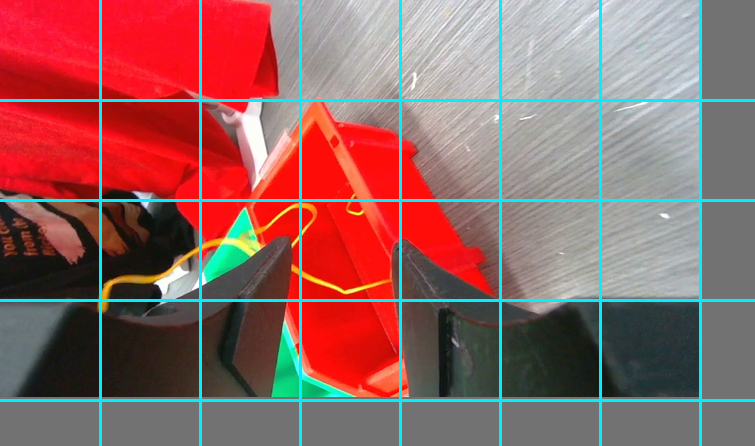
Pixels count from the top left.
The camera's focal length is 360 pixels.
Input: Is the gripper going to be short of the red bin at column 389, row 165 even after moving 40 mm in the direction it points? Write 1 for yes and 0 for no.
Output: 1
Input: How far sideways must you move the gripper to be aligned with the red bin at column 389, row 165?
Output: Right: 31 mm
